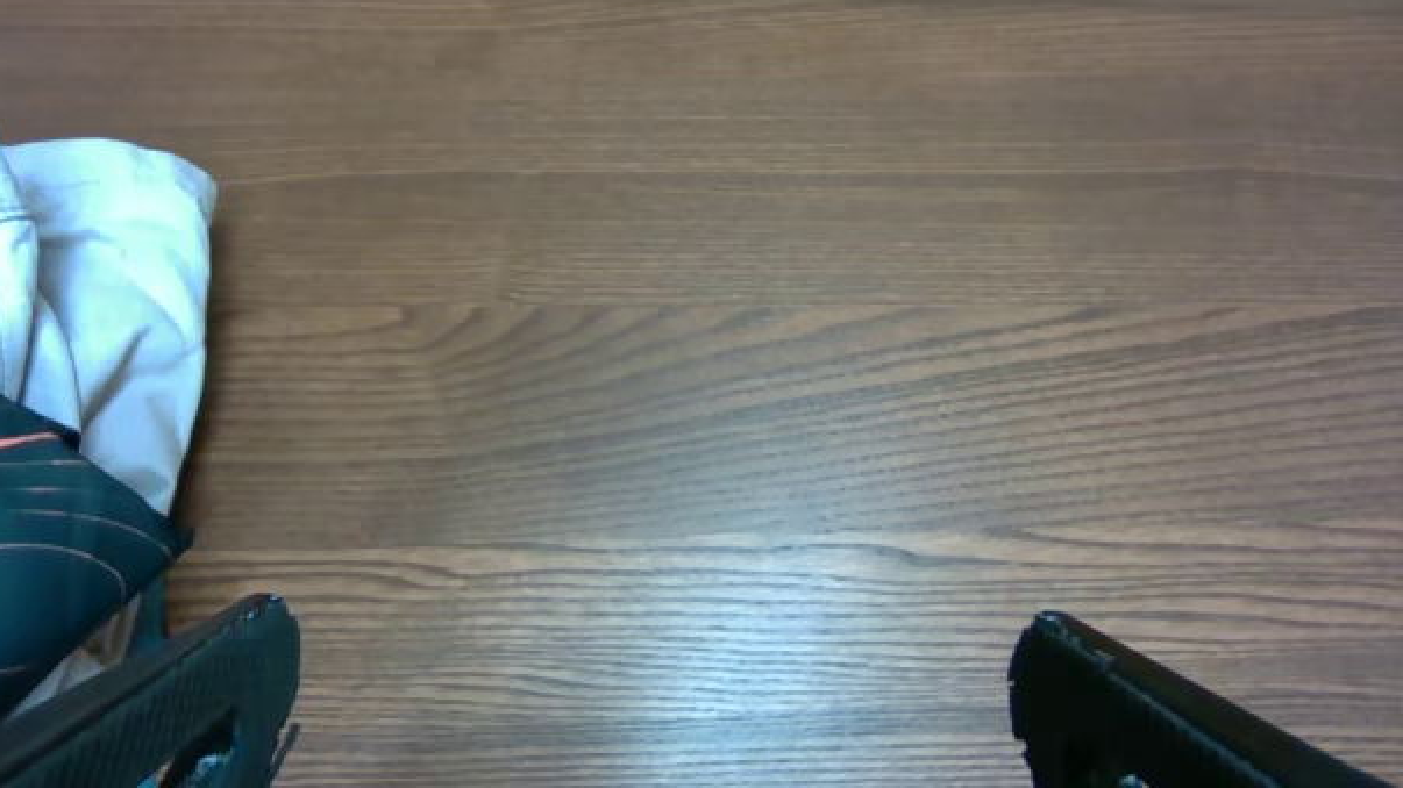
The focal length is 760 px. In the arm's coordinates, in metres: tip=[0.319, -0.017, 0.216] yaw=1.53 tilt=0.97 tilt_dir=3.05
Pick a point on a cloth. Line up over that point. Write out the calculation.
Cloth: at (61, 226)
Going straight down, the gripper lands at: (618, 740)
Offset right in the picture ≈ -0.241 m
Offset up in the picture ≈ 0.189 m
Picture right, in the arm's axes = (cos(yaw), sin(yaw)) = (cos(1.53), sin(1.53)) = (0.041, 0.999)
Picture up, in the arm's axes = (-sin(yaw), cos(yaw)) = (-0.999, 0.041)
Move = offset right × picture right + offset up × picture up = -0.241 × (0.041, 0.999) + 0.189 × (-0.999, 0.041) = (-0.199, -0.233) m
New position = tip + move = (0.319, -0.017) + (-0.199, -0.233) = (0.120, -0.250) m
Distance to move = √((-0.199)² + (-0.233)²) = 0.306 m
Lined up before moving (within 0.02 m)? 0.306 ≥ 0.02, so no
